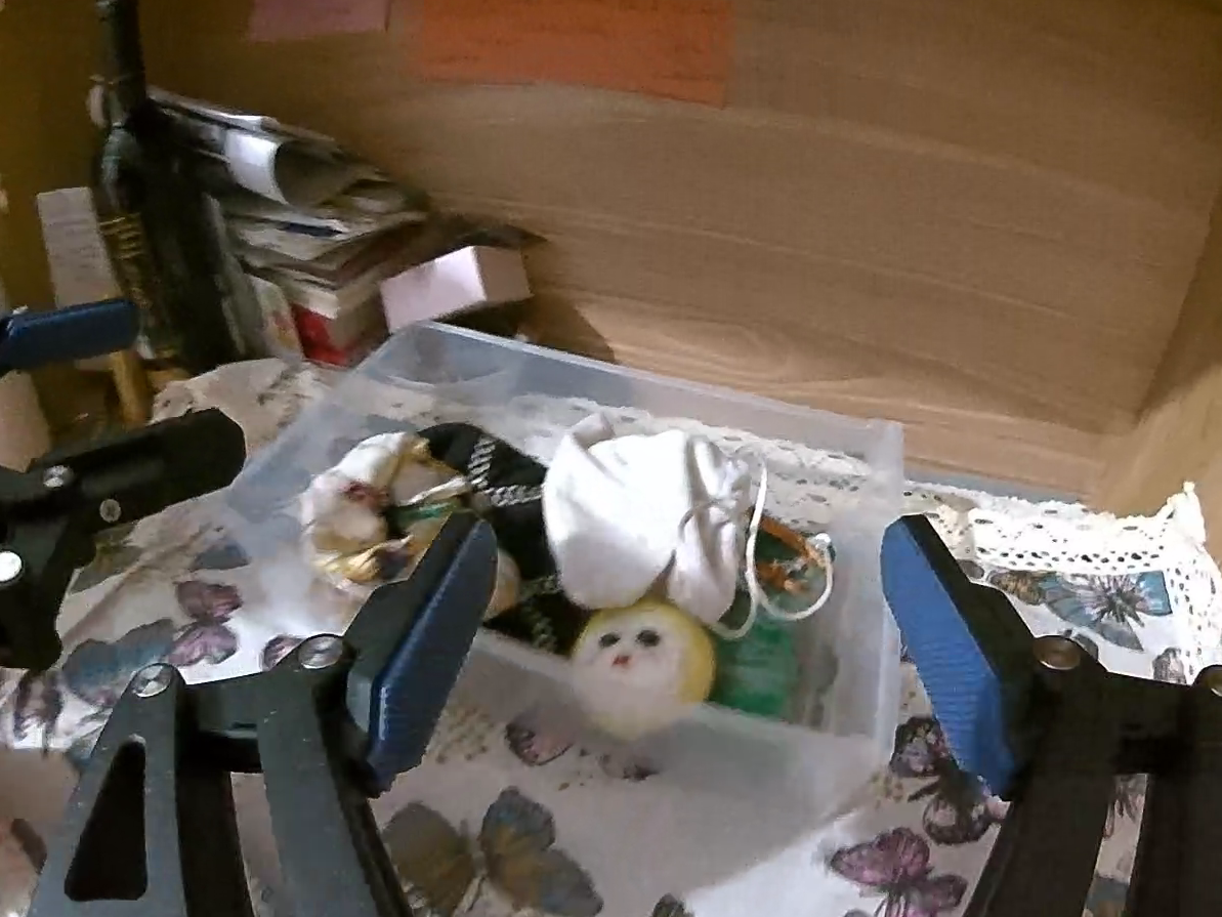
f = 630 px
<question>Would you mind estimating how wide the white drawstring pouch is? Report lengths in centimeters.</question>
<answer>8.0 centimetres</answer>
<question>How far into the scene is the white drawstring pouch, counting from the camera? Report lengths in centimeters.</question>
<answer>22.5 centimetres</answer>
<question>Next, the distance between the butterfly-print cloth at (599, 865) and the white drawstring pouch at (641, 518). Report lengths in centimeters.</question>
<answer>13.2 centimetres</answer>
